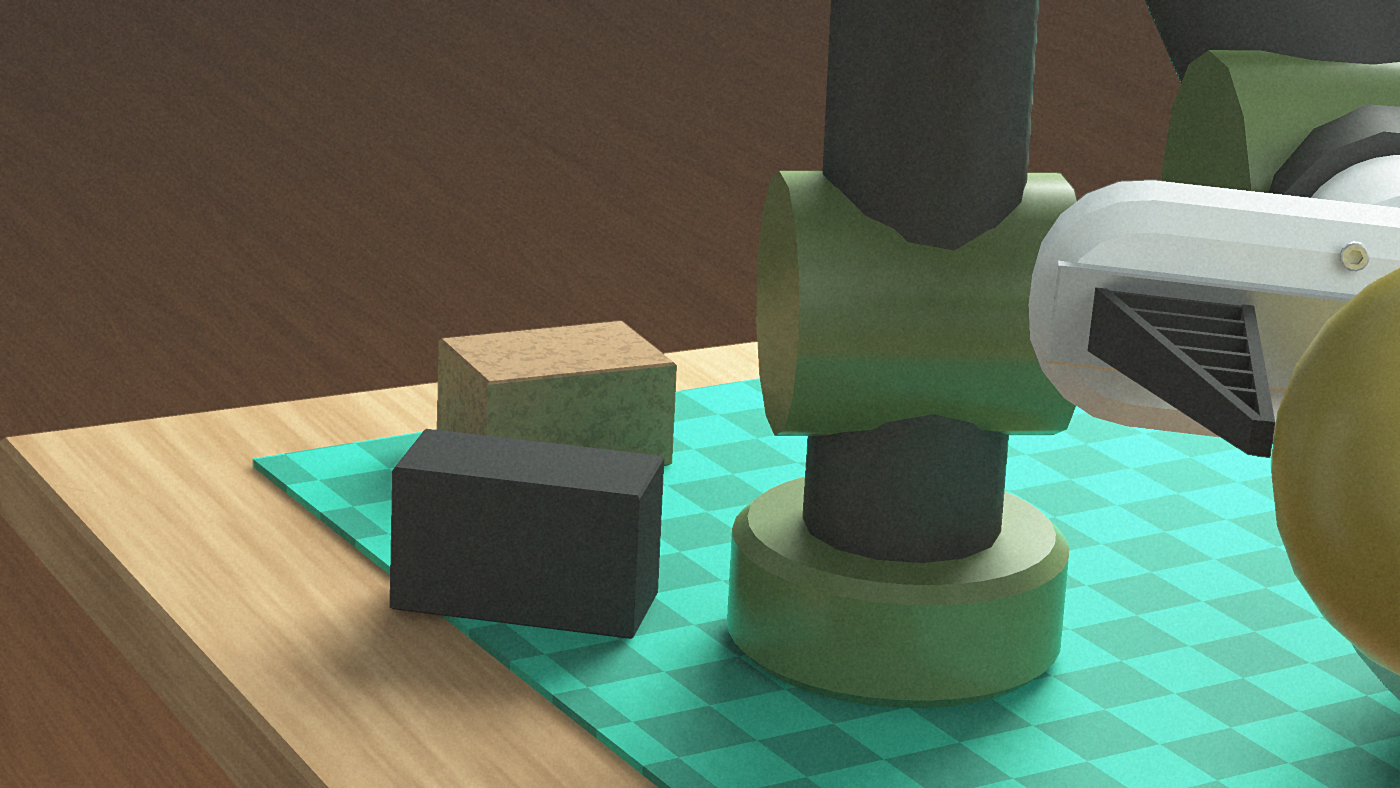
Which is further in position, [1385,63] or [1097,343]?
[1385,63]

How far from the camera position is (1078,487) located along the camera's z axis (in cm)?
109.5

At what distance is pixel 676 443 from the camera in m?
1.114

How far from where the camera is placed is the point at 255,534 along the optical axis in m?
1.034

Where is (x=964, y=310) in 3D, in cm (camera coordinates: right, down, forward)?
(6.7, -2.1, 91.0)

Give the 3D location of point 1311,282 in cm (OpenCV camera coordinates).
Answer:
(10.5, -1.9, 61.2)

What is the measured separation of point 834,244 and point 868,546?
0.279 feet

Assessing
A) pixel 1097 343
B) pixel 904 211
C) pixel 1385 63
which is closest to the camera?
pixel 1097 343

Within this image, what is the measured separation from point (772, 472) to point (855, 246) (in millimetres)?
196

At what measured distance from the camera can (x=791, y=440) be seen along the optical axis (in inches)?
44.14

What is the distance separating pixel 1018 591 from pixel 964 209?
0.337ft

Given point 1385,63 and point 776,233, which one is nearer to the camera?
point 1385,63

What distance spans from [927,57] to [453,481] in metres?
0.177

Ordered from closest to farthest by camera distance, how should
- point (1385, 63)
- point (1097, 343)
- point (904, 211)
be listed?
point (1097, 343) → point (1385, 63) → point (904, 211)

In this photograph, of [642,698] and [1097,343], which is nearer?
[1097,343]

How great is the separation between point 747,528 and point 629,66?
3.787 meters

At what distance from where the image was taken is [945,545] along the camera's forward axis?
94.0 cm

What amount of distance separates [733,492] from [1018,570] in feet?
0.519

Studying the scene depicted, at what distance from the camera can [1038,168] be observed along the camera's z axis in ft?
14.263

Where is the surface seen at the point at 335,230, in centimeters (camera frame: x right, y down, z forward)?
(-40.6, -18.2, 397.4)

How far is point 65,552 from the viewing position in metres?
1.050

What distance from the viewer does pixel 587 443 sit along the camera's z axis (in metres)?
1.080

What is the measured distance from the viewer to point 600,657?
95.8 centimetres
